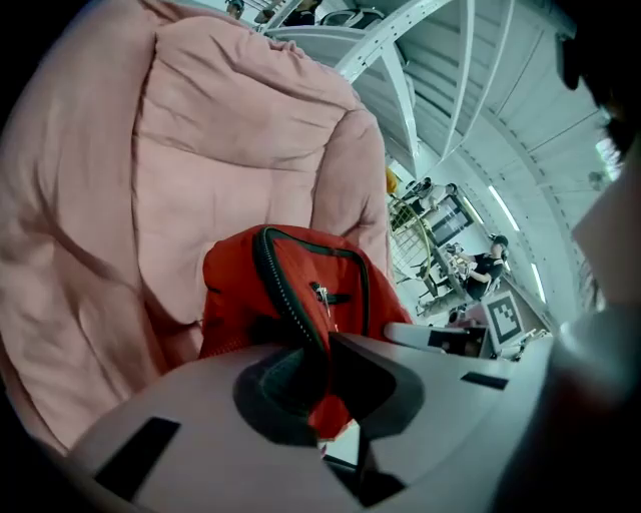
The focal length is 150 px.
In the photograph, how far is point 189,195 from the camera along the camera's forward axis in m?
0.166

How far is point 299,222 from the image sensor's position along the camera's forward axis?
331 millimetres

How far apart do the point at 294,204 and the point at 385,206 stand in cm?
22.3

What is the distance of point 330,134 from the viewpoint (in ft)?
0.901

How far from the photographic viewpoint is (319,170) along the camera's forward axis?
0.319m

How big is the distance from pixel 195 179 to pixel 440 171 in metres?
4.208

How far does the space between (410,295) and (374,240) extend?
6.225 feet

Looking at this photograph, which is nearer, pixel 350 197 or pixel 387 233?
pixel 350 197

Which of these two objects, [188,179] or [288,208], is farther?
[288,208]

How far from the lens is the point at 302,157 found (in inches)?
10.41

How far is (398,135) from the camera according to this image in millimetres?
651

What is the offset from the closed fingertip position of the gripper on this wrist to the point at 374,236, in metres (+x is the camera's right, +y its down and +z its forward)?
(0.118, -0.101, 0.237)

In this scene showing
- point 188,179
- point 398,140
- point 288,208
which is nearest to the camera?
point 188,179

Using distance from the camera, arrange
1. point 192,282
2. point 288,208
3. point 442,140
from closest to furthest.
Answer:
point 192,282, point 288,208, point 442,140

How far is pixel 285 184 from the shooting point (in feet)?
0.930

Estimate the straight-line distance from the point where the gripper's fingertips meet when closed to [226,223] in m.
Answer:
0.228

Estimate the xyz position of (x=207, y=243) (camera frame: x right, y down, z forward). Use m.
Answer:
(-0.183, -0.021, 0.211)

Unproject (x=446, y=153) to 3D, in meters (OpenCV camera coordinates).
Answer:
(1.276, -1.053, 1.095)

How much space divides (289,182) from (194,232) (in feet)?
0.647

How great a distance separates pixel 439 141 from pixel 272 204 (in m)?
1.723

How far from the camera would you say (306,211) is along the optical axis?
1.100 ft

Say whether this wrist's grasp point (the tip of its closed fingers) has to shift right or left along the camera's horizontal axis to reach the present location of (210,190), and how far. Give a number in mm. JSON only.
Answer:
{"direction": "left", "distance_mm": 177}

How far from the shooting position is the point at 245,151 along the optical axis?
0.645ft

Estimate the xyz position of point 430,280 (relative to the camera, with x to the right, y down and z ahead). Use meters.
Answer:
(1.348, 0.289, 1.620)

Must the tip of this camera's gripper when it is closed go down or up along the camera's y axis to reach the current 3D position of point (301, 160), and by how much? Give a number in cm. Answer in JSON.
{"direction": "up", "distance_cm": 24.3}

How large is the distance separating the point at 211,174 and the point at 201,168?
0.71 inches

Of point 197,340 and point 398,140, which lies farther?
point 398,140
